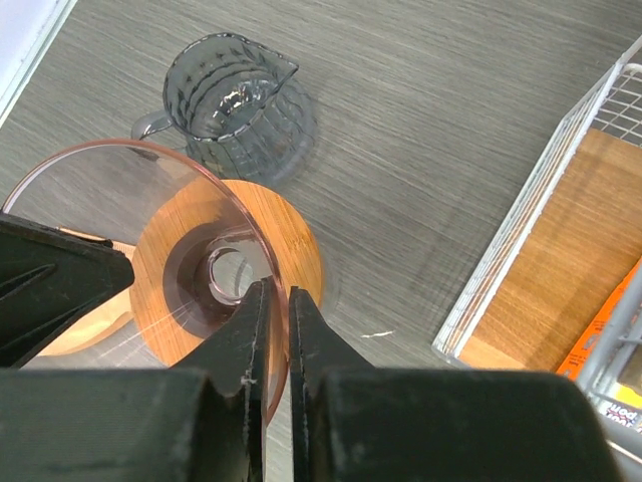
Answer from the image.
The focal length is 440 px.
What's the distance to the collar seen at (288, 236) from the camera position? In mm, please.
About 199 millimeters from the camera.
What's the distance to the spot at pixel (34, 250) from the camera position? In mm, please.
About 132 millimeters from the camera.
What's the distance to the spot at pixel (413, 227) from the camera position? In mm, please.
About 313 millimeters from the camera.
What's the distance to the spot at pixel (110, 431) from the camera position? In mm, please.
About 30 millimeters from the camera.
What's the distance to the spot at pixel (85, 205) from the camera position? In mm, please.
About 164 millimeters from the camera.
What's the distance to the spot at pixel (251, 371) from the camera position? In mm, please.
About 74 millimeters from the camera.
